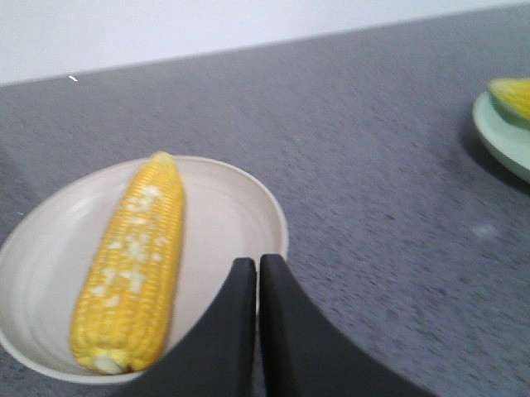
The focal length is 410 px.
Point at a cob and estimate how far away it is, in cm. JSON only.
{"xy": [124, 308], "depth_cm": 20.5}
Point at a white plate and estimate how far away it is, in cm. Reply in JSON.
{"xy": [234, 217], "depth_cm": 29.7}
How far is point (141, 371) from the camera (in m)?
0.20
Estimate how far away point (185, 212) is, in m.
0.30
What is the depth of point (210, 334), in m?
0.08
